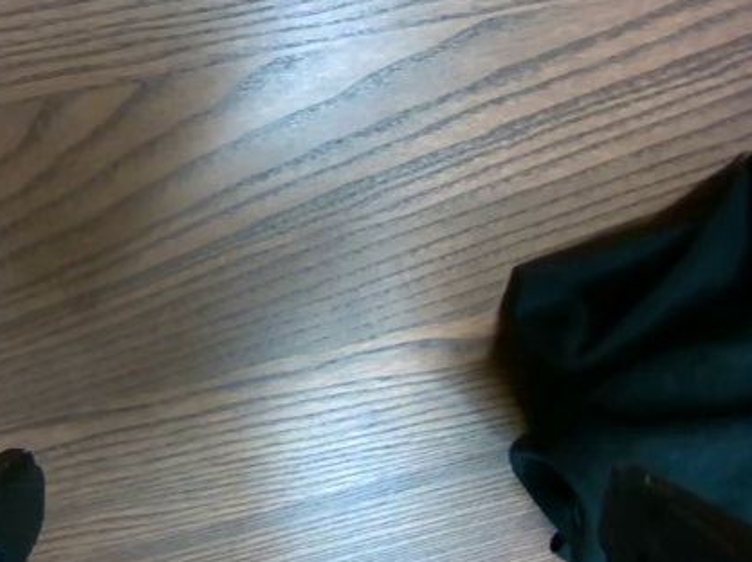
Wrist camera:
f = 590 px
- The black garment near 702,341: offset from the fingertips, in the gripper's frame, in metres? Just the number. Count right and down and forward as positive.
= [+0.147, +0.049, +0.121]
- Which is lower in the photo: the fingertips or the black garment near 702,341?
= the fingertips
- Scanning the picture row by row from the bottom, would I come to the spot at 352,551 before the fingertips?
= yep
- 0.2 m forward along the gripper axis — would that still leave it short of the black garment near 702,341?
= nope
